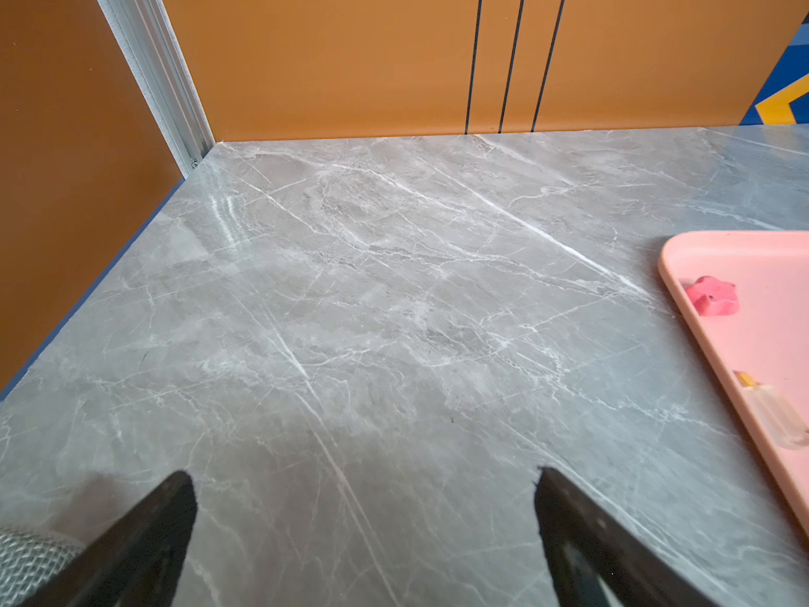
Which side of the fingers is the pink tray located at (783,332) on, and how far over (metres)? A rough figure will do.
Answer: right: 0.22 m
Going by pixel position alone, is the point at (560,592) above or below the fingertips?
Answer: below
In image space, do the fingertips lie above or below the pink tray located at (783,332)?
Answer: below
